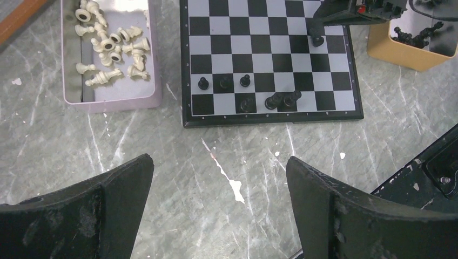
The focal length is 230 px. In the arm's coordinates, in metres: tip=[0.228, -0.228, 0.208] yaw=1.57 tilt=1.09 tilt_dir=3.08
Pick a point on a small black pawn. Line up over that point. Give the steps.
Small black pawn: at (272, 102)
Going straight down, the gripper lands at: (209, 169)
Gap right in the image ≈ 0.087 m
Gap up in the image ≈ 0.095 m
Image right, in the arm's axes = (cos(yaw), sin(yaw)) = (cos(1.57), sin(1.57)) = (0.001, 1.000)
Image up, in the arm's axes = (-sin(yaw), cos(yaw)) = (-1.000, 0.001)
Move = gap right × image right + gap up × image up = 0.087 × (0.001, 1.000) + 0.095 × (-1.000, 0.001) = (-0.095, 0.087) m
Goal = tip + move = (0.228, -0.228) + (-0.095, 0.087) = (0.133, -0.141) m
Length of the move = √((-0.095)² + 0.087²) = 0.129 m
Lined up already (within 0.02 m)? 0.129 ≥ 0.02, so no
